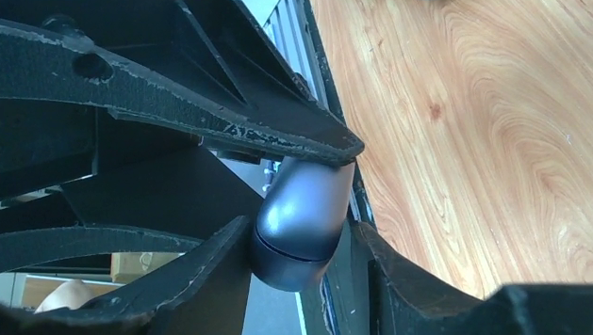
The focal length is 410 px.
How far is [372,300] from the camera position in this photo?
81 mm

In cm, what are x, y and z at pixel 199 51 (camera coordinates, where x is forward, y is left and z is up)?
(13.8, 3.2, 3.9)

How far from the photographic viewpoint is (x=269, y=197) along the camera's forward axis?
0.127m

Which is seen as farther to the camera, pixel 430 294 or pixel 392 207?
pixel 392 207

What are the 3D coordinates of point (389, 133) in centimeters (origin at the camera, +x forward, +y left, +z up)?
(42.9, -10.0, 3.7)

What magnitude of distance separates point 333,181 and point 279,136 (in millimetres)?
21

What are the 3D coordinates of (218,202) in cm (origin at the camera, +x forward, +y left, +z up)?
(17.2, 3.3, -1.5)

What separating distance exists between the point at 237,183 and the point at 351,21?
15.99 inches

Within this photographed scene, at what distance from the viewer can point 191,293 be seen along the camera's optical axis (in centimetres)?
8.0

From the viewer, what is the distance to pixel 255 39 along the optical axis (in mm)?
149

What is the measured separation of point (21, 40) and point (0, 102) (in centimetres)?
3.5

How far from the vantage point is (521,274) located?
28.2 centimetres

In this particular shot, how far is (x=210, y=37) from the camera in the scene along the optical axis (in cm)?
15.1

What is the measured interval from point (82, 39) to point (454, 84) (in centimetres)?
32.9

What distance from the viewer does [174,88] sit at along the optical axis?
0.380ft

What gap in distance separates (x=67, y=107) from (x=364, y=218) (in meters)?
0.346

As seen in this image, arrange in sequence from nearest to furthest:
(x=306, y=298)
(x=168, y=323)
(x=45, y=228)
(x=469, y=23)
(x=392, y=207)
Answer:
(x=168, y=323) < (x=45, y=228) < (x=469, y=23) < (x=392, y=207) < (x=306, y=298)

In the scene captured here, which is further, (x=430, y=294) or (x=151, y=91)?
(x=151, y=91)

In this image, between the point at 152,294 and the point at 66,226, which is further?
the point at 66,226

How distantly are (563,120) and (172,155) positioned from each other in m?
0.263

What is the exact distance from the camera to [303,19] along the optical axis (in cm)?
64.1

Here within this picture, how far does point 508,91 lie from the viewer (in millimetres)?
317

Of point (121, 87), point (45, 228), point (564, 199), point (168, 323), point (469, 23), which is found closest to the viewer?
point (168, 323)
